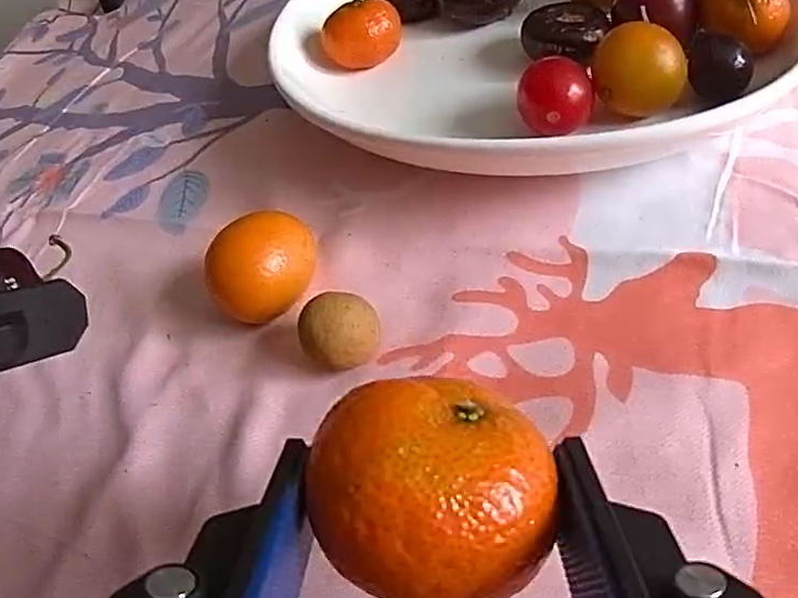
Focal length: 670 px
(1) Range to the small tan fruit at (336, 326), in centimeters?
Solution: 19.5cm
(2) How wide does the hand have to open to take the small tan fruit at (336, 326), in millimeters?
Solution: 24mm
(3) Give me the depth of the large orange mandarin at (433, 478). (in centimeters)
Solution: 9.8cm
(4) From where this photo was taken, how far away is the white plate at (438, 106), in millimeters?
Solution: 277mm
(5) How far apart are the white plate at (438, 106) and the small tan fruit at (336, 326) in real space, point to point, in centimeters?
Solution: 12.4cm
